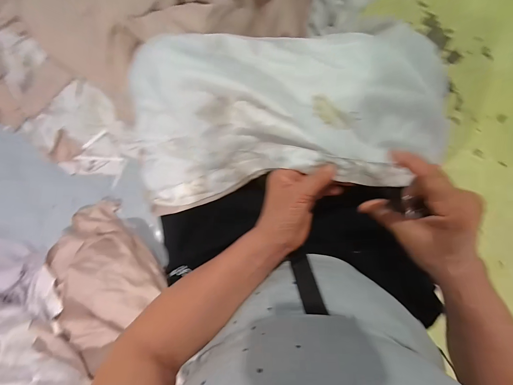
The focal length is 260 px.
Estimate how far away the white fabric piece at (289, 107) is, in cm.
31.0
